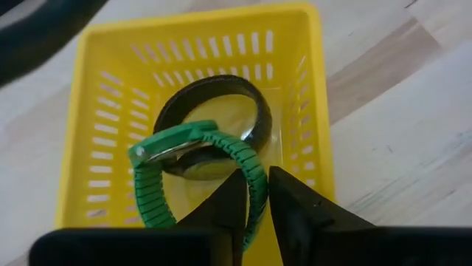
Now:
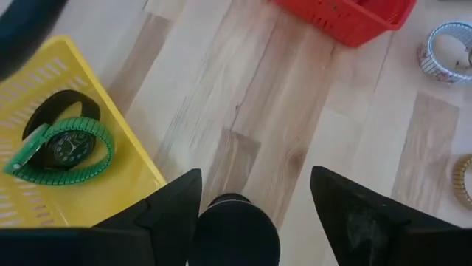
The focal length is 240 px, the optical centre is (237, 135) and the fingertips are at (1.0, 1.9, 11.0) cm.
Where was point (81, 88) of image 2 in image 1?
[262, 80]
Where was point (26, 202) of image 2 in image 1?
[122, 205]
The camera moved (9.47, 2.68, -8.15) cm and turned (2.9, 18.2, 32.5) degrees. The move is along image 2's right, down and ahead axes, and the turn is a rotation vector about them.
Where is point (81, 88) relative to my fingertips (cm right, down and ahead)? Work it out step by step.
In image 1: (262, 80)
Lens distortion: small
With the camera's turn undone = (262, 80) rotated by (-2.9, -18.2, -32.5) degrees = (158, 107)
Shift in x = 158 - 81 = 77 px
Pixels from centre = 158 - 237 = -79 px
Depth = (focal length × move right - pixels from centre × move ahead) / shift = (240 × 9.47 - (-79) × (-8.15)) / 77 = (2272.8 - 643.85) / 77 = 1628.95 / 77 = 21.2 cm
Right of the camera ≈ -14.0 cm
Down from the camera ≈ -4.2 cm
Offset = (right, down, depth) - fingertips = (-14.0, -4.2, 21.2) - (1.0, 1.9, 11.0) = (-15.0, -6.1, 10.2) cm
Is that point where the fingertips would close? no
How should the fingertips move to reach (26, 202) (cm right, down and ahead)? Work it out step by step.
In image 1: (122, 205)
Lens distortion: small
With the camera's turn undone = (122, 205) rotated by (-2.9, -18.2, -32.5) degrees = (87, 321)
Shift in y = 321 - 202 = 119 px
Pixels from centre = 321 - 135 = 186 px
Depth = (focal length × move down - pixels from centre × move ahead) / shift = (240 × 2.68 - 186 × (-8.15)) / 119 = (643.2 - (-1515.9)) / 119 = 2159.1 / 119 = 18.1 cm
Right of the camera ≈ -16.2 cm
Down from the camera ≈ 5.2 cm
Offset = (right, down, depth) - fingertips = (-16.2, 5.2, 18.1) - (1.0, 1.9, 11.0) = (-17.2, 3.3, 7.1) cm
Is that point where the fingertips would close? no
